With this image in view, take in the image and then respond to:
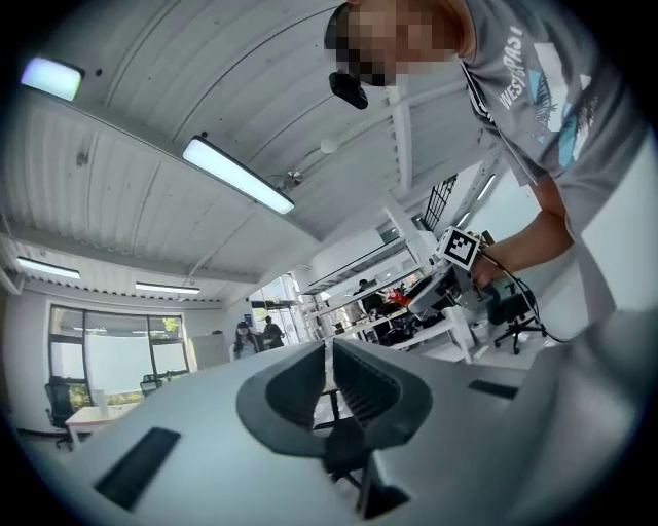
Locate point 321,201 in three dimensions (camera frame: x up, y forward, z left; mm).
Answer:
(1038, 2418, 164)

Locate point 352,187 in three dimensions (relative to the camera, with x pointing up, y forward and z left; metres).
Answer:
(1.264, 2.343, -0.336)

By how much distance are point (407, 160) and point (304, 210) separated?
1.784 m

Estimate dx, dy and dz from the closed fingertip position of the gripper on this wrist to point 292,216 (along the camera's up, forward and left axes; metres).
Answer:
(0.874, 2.366, 0.654)

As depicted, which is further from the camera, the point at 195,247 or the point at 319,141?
the point at 195,247

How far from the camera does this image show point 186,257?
7.263 feet

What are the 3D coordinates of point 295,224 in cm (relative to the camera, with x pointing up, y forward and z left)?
(67.9, 248.7, 59.2)

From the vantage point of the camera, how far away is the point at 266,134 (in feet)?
3.980

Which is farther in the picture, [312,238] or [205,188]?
[312,238]

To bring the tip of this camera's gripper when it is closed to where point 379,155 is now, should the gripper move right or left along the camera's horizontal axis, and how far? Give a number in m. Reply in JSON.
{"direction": "right", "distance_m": 0.689}

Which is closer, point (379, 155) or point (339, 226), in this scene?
point (379, 155)

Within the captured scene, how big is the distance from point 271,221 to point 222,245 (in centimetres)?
99.8

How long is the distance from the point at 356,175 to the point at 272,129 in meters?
1.333

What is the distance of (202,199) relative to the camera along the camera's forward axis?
1521 millimetres

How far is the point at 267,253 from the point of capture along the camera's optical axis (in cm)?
317.4

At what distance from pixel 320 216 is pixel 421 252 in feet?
6.111

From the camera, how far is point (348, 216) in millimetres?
3040

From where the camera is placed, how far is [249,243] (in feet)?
8.733

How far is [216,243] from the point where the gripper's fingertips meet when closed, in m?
2.979

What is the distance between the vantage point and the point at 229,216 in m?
1.943

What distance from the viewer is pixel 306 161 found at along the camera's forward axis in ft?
5.508

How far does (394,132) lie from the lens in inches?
62.47

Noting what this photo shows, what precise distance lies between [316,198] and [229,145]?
140.1 cm

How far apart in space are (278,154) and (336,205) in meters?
1.374
